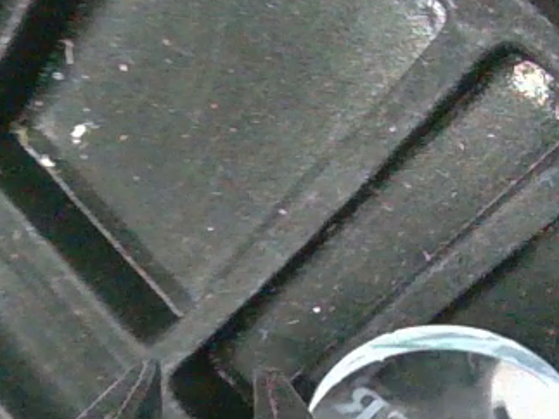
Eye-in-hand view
The distance between the lens and pixel (426, 404) is 5.9 inches.
The camera sees pixel (14, 135) at a depth of 7.3 inches.
As the crow flies, pixel (284, 258) to pixel (173, 14) is 2.2 inches.
In camera coordinates, pixel (284, 258) has a depth of 6.0 inches.
From the viewpoint of this photo, pixel (300, 170) is 6.2 inches away.
As the crow flies, pixel (14, 135) to pixel (426, 404) is 4.6 inches.
